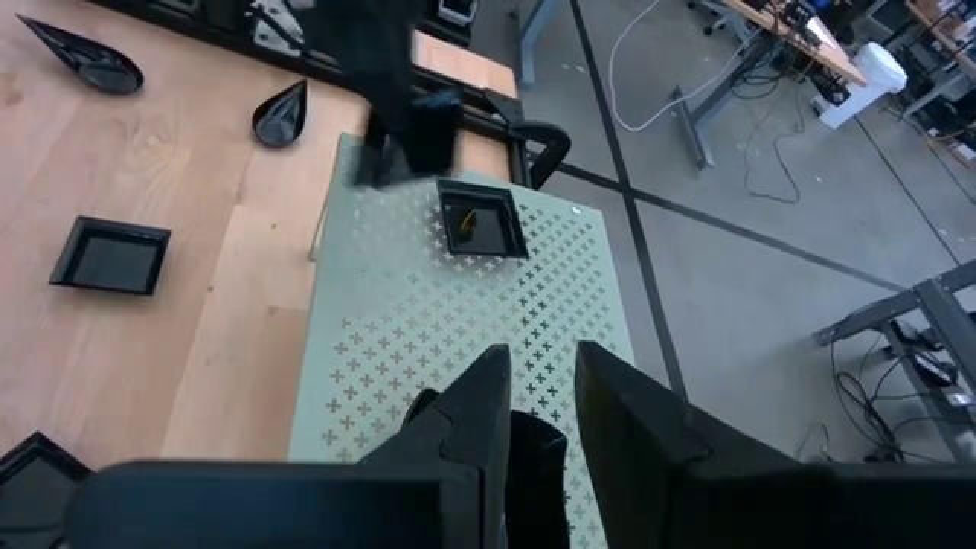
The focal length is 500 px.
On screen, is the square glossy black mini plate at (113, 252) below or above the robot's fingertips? above
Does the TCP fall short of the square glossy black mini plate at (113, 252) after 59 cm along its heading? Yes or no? no
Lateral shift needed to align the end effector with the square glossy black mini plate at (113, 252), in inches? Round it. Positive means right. -12
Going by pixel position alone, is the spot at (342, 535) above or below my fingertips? below
